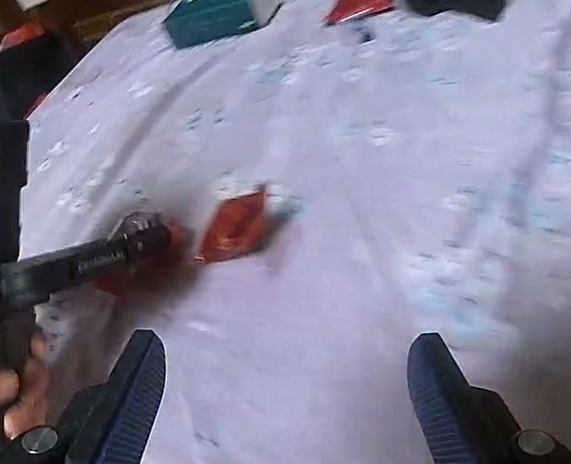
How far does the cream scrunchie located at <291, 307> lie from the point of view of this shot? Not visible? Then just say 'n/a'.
n/a
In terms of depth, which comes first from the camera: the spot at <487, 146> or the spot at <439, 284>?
the spot at <439, 284>
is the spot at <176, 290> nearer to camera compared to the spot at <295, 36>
yes
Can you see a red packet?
yes
